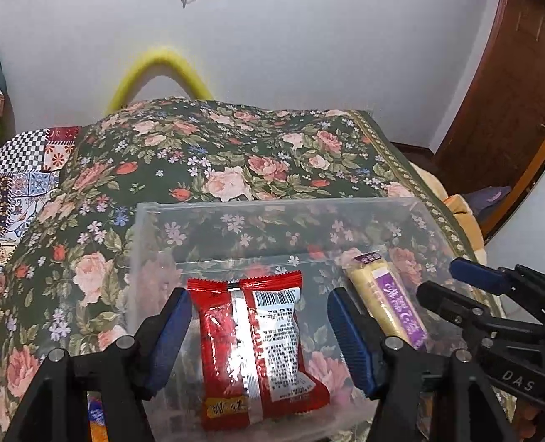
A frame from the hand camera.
[INFO] viewer distance to the floral cloth seen at (218, 153) (meters): 0.34
[INFO] the surface at (362, 158) depth from viewpoint (meters): 0.43
[INFO] straight-line distance the surface at (346, 343) to the surface at (293, 66) (meters): 1.39
